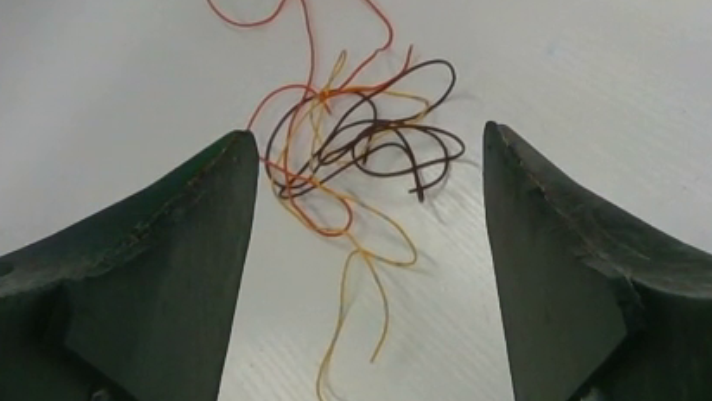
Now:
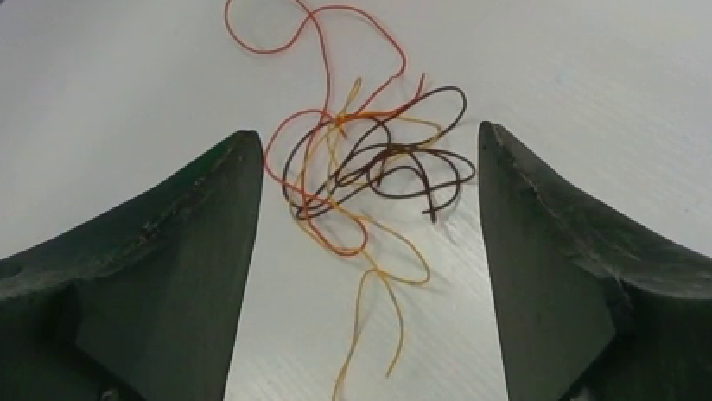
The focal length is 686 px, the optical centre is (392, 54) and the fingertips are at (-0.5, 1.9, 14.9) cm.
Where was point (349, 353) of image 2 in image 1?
[334, 337]
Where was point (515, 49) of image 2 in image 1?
[508, 19]
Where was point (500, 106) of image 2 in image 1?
[490, 80]
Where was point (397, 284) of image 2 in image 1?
[383, 265]
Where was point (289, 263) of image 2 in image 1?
[272, 245]
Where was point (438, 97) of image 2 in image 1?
[426, 71]
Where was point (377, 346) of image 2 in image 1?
[362, 330]
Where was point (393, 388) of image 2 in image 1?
[378, 372]
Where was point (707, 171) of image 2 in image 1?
[706, 147]
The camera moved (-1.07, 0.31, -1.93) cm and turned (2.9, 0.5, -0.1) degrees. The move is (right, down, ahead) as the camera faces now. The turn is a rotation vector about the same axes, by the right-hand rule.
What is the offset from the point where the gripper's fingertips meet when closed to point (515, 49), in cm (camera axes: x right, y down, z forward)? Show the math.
In image 1: (508, 19)
Lens distortion: small
With the camera's turn undone = (508, 19) rotated by (-2.9, -0.5, 0.1) degrees = (502, 54)
Shift in x = 502 − 515 = -13 px
Pixels from centre = 502 − 392 = 110 px
Depth = (focal length × move right − pixels from centre × move ahead) / shift = (686 × (-1.07) − 110 × (-1.93)) / (-13) = (-734.02 − (-212.3)) / (-13) = -521.72 / (-13) = 40.1 cm
Right of the camera = (x − centre x) × depth / focal length = (515 − 392) × 40.1 / 686 = 7.2 cm
Down from the camera = (y − centre y) × depth / focal length = (49 − 54) × 40.1 / 686 = -0.3 cm
From the fingertips = (right, down, depth) − fingertips = (7.2, -0.3, 40.1) − (-0.5, 1.9, 14.9) = (7.7, -2.2, 25.2) cm
Between the fingers? no
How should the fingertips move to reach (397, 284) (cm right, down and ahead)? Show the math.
In image 1: (383, 265)
Lens distortion: small
With the camera's turn undone = (383, 265) rotated by (-2.9, -0.5, 0.1) degrees = (376, 304)
Shift in x = 376 − 397 = -21 px
Pixels from centre = 376 − 392 = -16 px
Depth = (focal length × move right − pixels from centre × move ahead) / shift = (686 × (-1.07) − (-16) × (-1.93)) / (-21) = (-734.02 − 30.88) / (-21) = -764.9 / (-21) = 36.4 cm
Right of the camera = (x − centre x) × depth / focal length = (397 − 392) × 36.4 / 686 = 0.3 cm
Down from the camera = (y − centre y) × depth / focal length = (284 − 54) × 36.4 / 686 = 12.2 cm
From the fingertips = (right, down, depth) − fingertips = (0.3, 12.2, 36.4) − (-0.5, 1.9, 14.9) = (0.8, 10.3, 21.5) cm
Between the fingers? no
